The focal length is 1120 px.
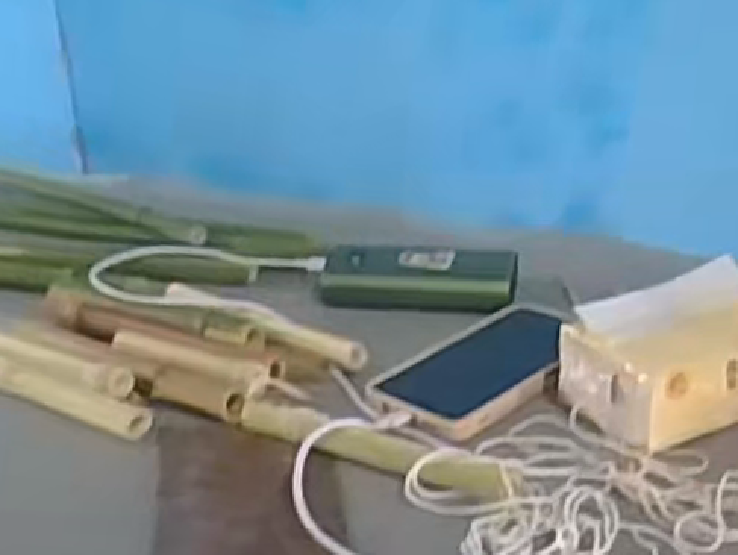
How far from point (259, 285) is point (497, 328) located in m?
0.197

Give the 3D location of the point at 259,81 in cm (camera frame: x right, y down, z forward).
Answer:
(-15.0, -27.7, 166.9)

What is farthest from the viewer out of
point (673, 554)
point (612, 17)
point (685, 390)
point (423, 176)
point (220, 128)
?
point (220, 128)

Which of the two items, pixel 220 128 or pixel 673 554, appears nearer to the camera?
pixel 673 554

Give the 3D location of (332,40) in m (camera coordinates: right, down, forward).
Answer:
(-0.045, -0.318, 1.574)

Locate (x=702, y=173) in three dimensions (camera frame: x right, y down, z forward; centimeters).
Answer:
(39.3, -12.4, 130.2)

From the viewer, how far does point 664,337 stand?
0.626 metres

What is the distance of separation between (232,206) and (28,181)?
0.608 feet

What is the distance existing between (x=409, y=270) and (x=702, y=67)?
0.601 metres

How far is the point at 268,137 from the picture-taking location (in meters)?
1.686

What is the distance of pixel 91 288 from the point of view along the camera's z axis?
86.1cm

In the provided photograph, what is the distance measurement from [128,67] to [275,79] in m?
0.248

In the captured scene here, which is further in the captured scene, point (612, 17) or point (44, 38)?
point (44, 38)

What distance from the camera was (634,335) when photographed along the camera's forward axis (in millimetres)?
629

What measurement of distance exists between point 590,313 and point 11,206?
0.618 meters

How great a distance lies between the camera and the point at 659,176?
133.5cm

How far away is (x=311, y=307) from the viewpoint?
0.859 meters

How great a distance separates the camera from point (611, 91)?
134.1 cm

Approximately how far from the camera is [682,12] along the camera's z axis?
127.6 centimetres

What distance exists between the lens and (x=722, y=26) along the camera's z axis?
1255mm

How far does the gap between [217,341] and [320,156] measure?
2.971ft

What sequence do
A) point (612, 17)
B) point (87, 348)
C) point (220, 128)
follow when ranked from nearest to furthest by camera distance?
point (87, 348), point (612, 17), point (220, 128)

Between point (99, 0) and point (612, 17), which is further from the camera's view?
point (99, 0)
